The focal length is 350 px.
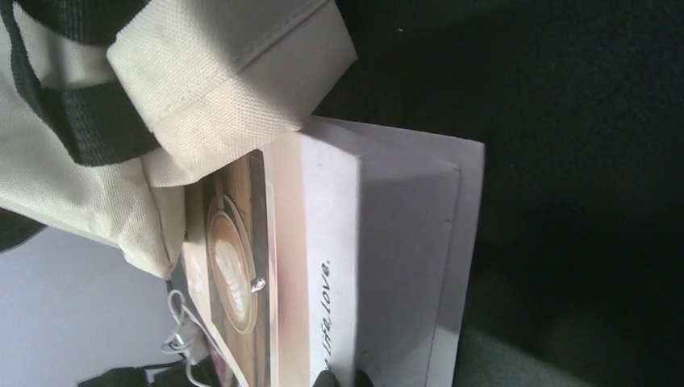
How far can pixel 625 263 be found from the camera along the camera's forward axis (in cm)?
7.5

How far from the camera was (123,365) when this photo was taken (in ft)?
2.344

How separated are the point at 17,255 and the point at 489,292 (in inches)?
30.13

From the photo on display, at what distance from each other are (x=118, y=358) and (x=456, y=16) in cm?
87.0

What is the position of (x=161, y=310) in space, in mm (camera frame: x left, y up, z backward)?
(374, -245, -737)

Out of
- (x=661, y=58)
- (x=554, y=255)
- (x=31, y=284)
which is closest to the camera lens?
(x=661, y=58)

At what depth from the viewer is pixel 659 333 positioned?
72 mm

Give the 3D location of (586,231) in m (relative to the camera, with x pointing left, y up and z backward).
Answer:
(-0.057, -0.009, -0.080)

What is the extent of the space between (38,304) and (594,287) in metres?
0.813

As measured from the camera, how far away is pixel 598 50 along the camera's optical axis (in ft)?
0.239

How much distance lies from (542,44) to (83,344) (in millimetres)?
856

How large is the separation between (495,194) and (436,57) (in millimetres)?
45

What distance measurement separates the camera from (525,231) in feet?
0.300

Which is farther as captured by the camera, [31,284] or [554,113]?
[31,284]

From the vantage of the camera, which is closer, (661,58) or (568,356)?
(661,58)

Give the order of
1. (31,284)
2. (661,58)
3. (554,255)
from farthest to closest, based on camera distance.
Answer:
(31,284) > (554,255) > (661,58)

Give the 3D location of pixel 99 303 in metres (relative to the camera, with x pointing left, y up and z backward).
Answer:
(0.461, -0.210, -0.668)

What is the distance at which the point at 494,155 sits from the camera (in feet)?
0.313

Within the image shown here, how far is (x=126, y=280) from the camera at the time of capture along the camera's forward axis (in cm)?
68.8

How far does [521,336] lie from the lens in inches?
3.82

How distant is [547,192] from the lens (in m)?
0.086

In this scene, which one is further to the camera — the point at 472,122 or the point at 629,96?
the point at 472,122
